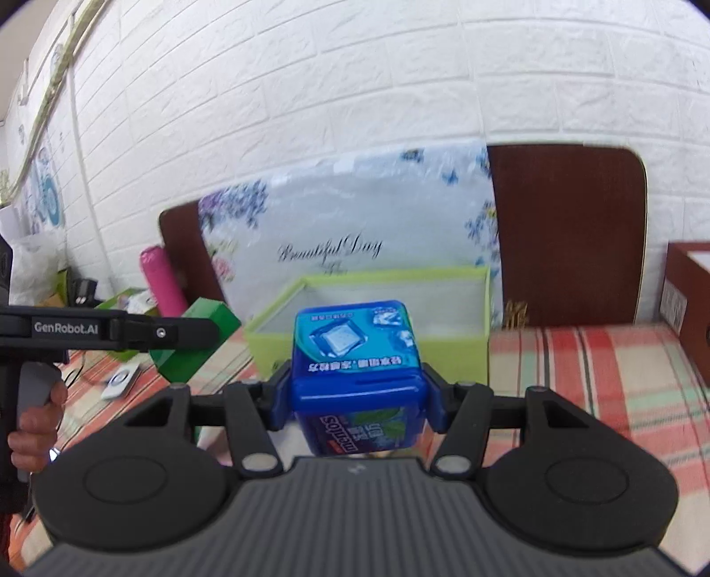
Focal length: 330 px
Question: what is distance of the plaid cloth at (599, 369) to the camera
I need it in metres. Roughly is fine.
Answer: 0.29

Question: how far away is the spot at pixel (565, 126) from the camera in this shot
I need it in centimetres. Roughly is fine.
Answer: 31

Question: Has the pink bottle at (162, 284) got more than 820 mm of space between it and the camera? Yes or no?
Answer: No.

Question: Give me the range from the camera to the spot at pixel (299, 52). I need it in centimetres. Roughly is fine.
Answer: 38

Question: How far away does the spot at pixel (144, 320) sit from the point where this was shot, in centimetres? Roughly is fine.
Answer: 14

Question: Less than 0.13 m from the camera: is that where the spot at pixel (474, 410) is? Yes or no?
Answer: Yes.

